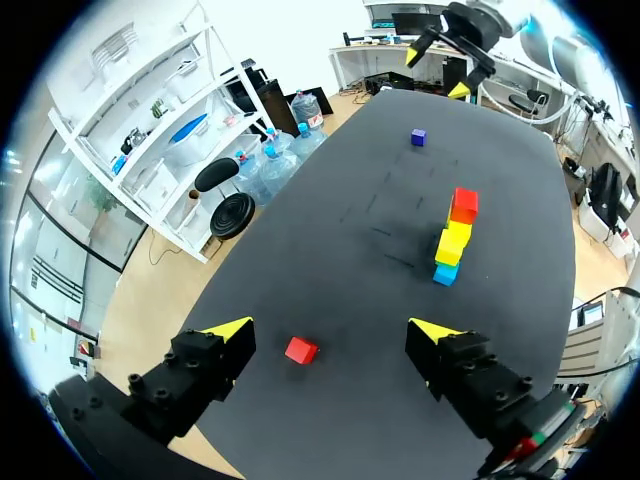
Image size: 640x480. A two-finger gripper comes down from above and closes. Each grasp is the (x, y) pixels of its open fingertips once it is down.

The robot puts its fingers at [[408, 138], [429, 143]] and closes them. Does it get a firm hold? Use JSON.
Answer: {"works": true}

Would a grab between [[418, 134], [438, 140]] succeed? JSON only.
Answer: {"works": false, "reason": "slips"}

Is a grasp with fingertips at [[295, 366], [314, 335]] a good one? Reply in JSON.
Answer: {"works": true}

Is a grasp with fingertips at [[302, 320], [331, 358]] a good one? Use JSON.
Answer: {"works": false, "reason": "slips"}

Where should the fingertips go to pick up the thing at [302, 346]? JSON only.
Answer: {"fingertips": [[296, 372], [313, 328]]}

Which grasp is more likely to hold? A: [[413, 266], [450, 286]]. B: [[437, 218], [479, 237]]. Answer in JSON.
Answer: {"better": "B", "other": "misses"}

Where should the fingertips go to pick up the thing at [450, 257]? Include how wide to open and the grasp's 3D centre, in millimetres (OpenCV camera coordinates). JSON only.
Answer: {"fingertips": [[440, 220], [477, 236]], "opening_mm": 53, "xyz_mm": [158, -19, 221]}

